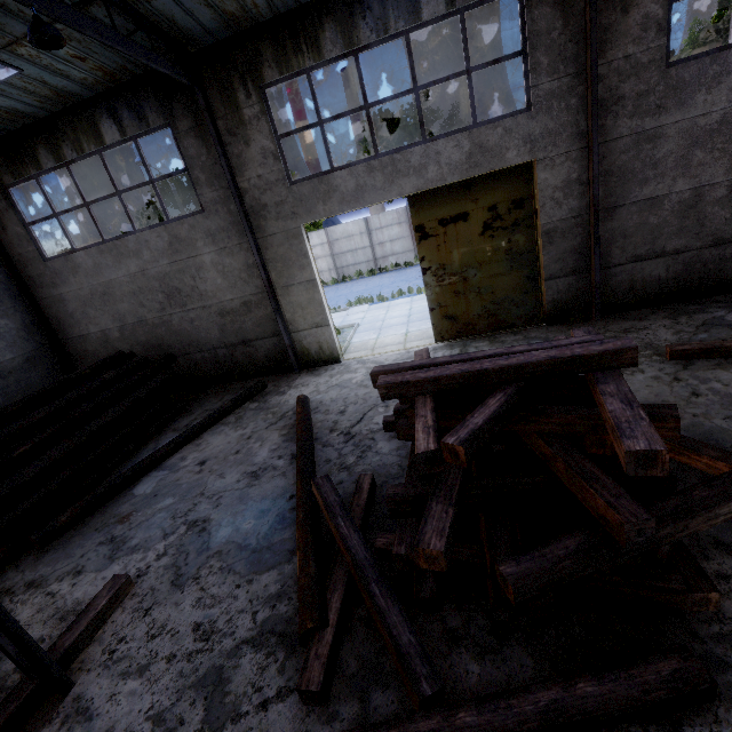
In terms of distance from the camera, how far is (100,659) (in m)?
4.05

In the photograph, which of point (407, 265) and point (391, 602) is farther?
point (407, 265)

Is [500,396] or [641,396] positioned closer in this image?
[500,396]

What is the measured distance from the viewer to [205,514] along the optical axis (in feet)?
19.4

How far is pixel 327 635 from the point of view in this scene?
3.42 meters

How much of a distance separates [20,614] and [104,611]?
5.37 ft

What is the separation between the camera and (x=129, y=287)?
1077cm

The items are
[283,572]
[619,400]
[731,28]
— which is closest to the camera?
[619,400]

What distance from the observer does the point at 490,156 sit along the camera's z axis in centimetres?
808

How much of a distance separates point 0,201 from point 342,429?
38.8 feet

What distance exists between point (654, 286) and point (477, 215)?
14.7ft

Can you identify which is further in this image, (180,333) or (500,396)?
(180,333)

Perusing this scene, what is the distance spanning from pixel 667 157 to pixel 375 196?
6153mm

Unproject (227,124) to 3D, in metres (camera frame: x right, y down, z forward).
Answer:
(-3.27, -5.69, 8.61)

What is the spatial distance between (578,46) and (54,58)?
1039 centimetres

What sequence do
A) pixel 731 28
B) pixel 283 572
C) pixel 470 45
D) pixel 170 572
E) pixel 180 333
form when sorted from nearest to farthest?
pixel 283 572
pixel 170 572
pixel 731 28
pixel 180 333
pixel 470 45

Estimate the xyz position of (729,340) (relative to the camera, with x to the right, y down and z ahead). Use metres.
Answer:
(6.25, -0.44, 6.30)

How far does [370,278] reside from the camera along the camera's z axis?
2441 centimetres

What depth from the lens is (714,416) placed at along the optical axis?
507cm

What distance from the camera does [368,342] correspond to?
12141mm

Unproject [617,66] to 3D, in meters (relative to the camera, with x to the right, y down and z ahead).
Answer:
(4.91, -5.85, 7.16)

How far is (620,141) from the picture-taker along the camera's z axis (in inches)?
300

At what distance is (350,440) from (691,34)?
140ft
